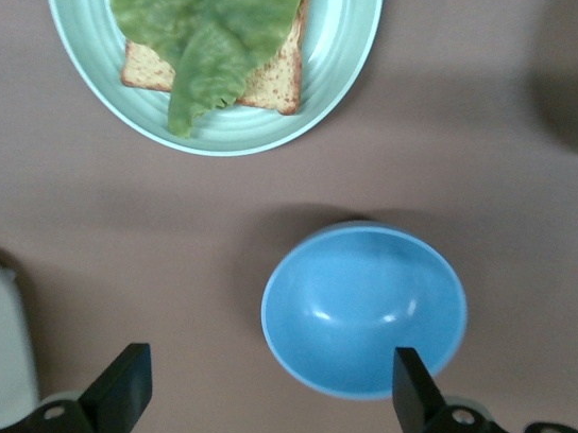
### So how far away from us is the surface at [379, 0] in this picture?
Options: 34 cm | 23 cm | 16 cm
23 cm

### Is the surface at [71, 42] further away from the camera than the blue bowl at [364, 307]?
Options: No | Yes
No

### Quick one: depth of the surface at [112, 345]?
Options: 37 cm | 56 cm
37 cm

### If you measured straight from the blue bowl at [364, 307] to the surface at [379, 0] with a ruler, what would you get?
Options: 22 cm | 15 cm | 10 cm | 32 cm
22 cm

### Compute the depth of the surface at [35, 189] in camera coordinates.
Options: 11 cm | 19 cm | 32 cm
32 cm

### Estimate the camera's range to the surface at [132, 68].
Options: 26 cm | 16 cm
26 cm

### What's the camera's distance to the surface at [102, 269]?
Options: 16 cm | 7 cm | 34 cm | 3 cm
34 cm

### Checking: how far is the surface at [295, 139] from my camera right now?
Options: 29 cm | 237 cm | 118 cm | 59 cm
29 cm

